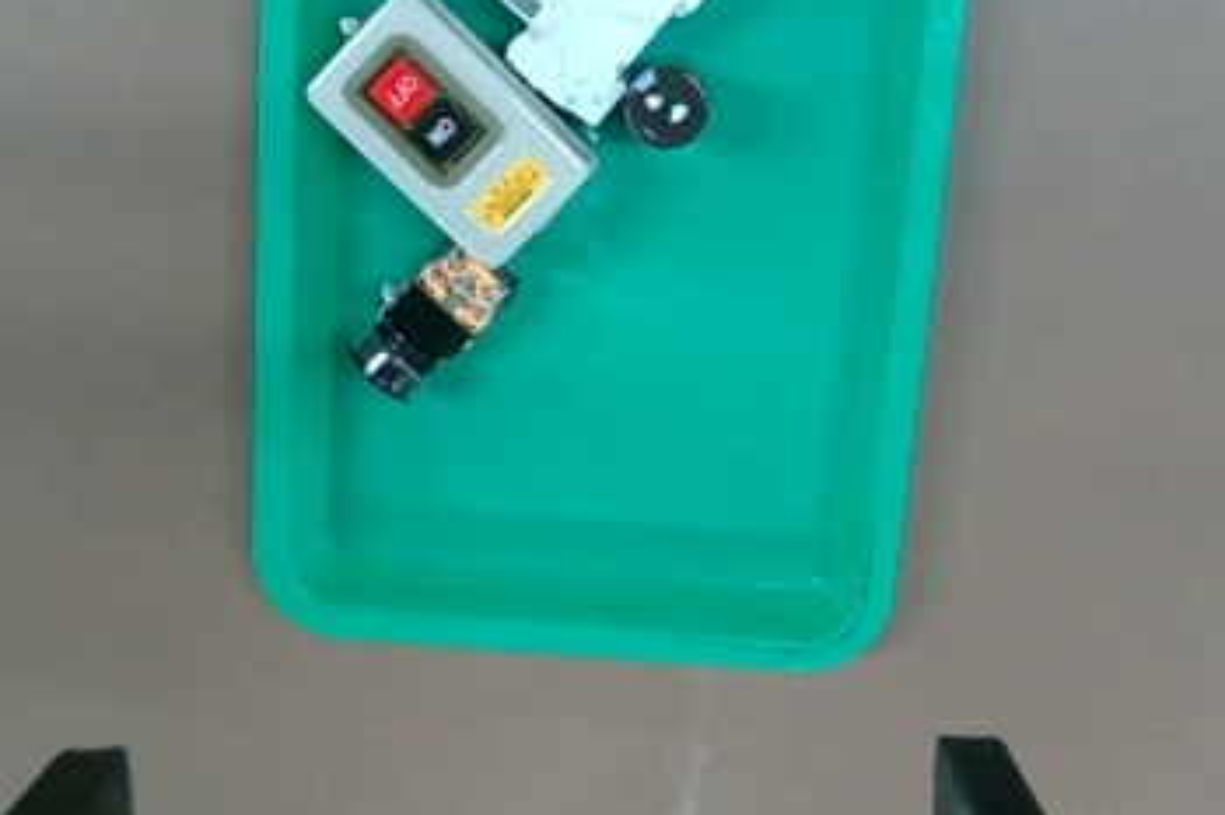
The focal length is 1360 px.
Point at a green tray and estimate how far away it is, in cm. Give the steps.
Position in the image: (862, 449)
Edges: (257, 215), (938, 264)
Apparent size = √((938 − 257)² + (264 − 215)²) = 683 px
Actual size ≈ 26.3 cm
Distance = focal length × actual size / apparent size = 1360 × 26.3 / 683 = 52.4 cm
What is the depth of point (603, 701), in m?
0.600
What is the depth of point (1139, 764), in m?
0.601
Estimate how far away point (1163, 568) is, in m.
0.581
